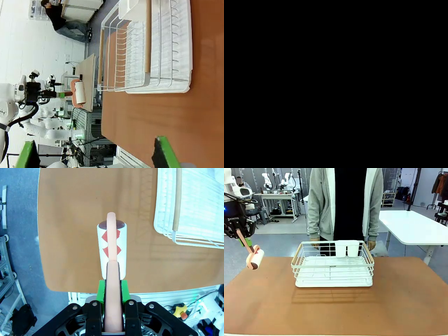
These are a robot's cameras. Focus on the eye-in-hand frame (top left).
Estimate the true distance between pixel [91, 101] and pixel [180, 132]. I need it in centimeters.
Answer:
Somewhere around 138.9 centimeters.
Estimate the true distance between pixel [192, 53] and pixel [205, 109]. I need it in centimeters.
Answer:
Somewhere around 16.2 centimeters.
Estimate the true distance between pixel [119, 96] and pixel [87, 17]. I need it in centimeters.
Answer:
Somewhere around 333.4 centimeters.
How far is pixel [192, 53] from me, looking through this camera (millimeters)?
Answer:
558 millimeters or so.
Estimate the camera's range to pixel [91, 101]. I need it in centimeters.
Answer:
Somewhere near 191.7 centimeters.
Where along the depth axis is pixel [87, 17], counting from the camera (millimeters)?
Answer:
Depth: 4097 millimeters.
